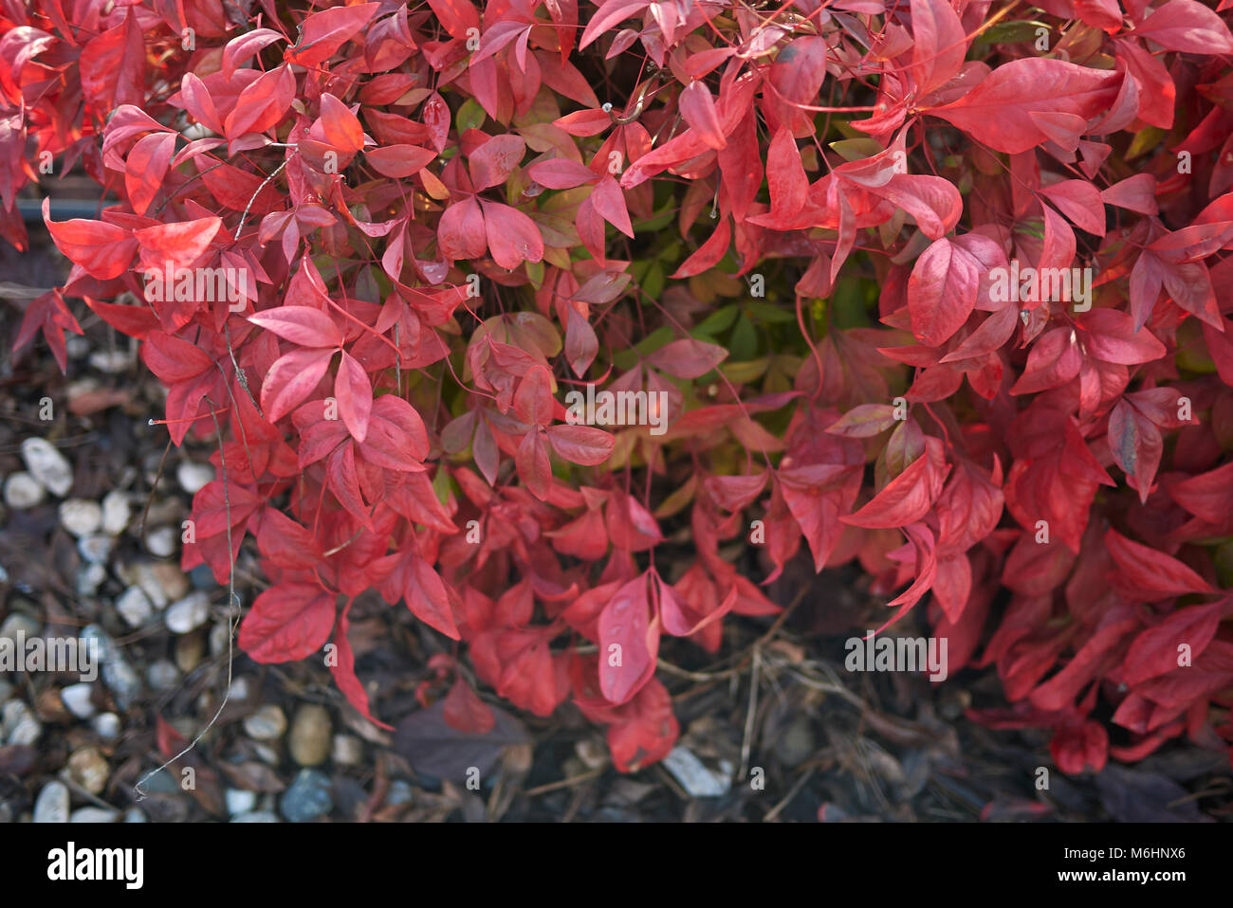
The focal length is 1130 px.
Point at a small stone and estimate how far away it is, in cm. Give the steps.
Position in the image: (114, 666)
Endpoints: (90, 625), (132, 701)
Size in the image = √((132 - 90)² + (701 - 625)²) = 87 px
True size ≈ 3.3 cm
Depth = focal length · true size / size in the image = 1130 · 3.3 / 87 = 42.9 cm
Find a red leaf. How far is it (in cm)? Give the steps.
Position in the image: (1027, 99)
Endpoints: (931, 114), (1121, 79)
Size in the image = √((1121 - 931)² + (114 - 79)²) = 193 px
True size ≈ 4.6 cm
Depth = focal length · true size / size in the image = 1130 · 4.6 / 193 = 26.9 cm
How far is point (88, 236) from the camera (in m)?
0.284
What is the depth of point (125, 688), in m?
0.427
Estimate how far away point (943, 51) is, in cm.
25.4
